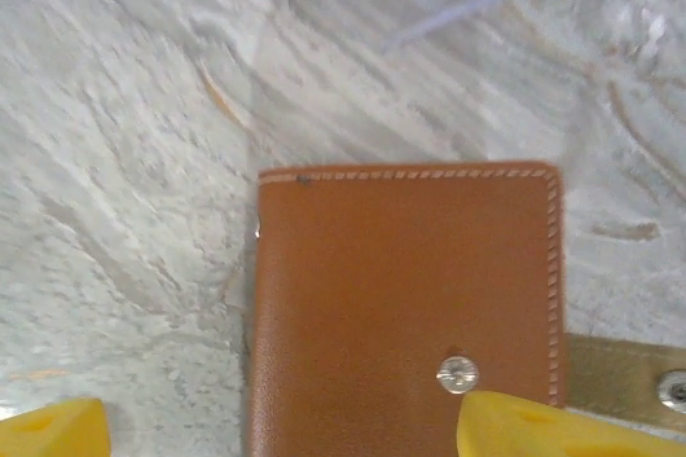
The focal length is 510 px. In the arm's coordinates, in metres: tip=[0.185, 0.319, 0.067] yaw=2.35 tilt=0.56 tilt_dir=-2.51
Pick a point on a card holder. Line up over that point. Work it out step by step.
Card holder: pixel (407, 345)
Going straight down, the gripper lands at: (269, 380)
Gap right in the image ≈ 0.034 m
Gap up in the image ≈ 0.009 m
Image right, in the arm's axes = (cos(yaw), sin(yaw)) = (cos(2.35), sin(2.35)) = (-0.703, 0.711)
Image up, in the arm's axes = (-sin(yaw), cos(yaw)) = (-0.711, -0.703)
Move = gap right × image right + gap up × image up = 0.034 × (-0.703, 0.711) + 0.009 × (-0.711, -0.703) = (-0.030, 0.018) m
Goal = tip + move = (0.185, 0.319) + (-0.030, 0.018) = (0.155, 0.337) m
Length of the move = √((-0.030)² + 0.018²) = 0.035 m
Lined up to begin with (within 0.02 m)? 0.035 ≥ 0.02, so no
